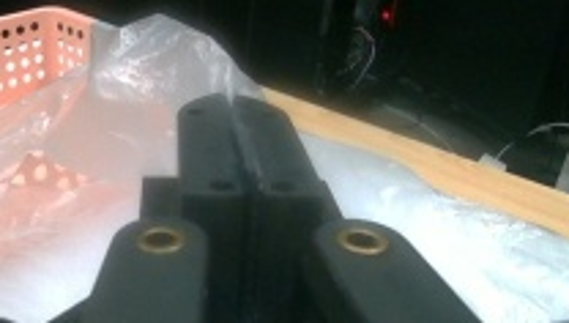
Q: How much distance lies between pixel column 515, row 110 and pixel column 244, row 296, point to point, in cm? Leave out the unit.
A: 187.0
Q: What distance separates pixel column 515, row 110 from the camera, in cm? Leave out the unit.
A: 183.3
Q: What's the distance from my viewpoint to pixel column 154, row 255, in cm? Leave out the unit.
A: 6.9
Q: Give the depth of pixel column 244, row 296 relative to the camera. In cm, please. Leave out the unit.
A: 8.9
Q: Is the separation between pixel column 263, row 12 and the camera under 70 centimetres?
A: no
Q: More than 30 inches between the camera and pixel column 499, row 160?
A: yes
